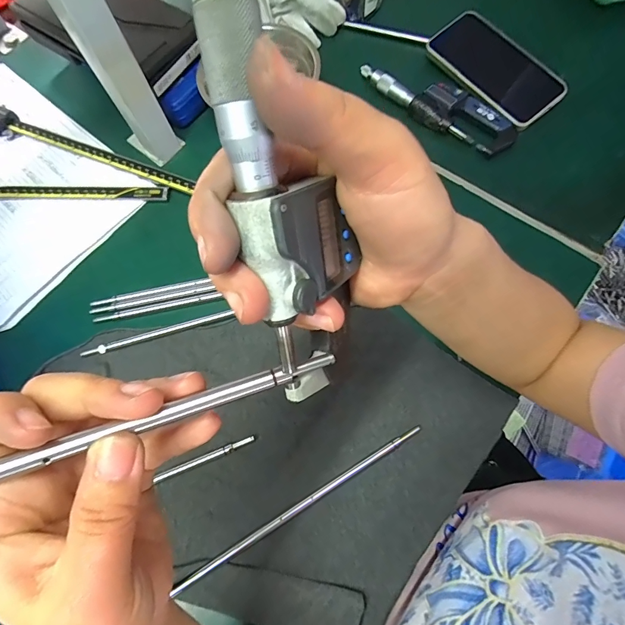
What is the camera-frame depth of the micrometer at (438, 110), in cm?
43.6
